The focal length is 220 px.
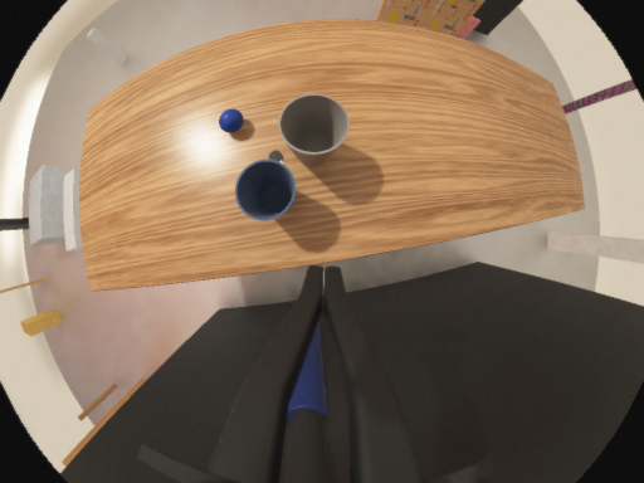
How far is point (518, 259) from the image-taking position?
124.7 centimetres

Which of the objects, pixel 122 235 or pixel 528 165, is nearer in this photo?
pixel 122 235

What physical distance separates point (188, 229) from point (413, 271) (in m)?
1.176

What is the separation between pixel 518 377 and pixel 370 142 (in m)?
0.608

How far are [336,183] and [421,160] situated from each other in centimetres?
16.6

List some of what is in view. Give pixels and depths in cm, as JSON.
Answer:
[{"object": "ball", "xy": [230, 121], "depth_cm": 29.1}, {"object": "key", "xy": [277, 156], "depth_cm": 33.4}, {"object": "cup", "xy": [264, 189], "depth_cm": 33.2}]

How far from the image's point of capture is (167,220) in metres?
0.335

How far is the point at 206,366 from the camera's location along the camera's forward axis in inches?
22.51

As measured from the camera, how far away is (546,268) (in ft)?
4.206

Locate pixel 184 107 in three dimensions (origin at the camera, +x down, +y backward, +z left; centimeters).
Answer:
(-26.8, -31.8, 27.6)

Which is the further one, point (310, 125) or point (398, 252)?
point (398, 252)

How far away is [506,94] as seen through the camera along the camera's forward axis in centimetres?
34.4

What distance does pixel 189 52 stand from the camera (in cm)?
30.3

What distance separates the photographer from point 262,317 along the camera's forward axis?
982 mm

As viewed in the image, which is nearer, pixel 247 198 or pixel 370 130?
pixel 247 198

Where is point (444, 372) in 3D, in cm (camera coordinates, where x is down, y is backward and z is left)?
(32.4, -40.9, -30.2)

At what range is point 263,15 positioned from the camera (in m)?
1.004

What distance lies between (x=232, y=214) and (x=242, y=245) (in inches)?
2.18
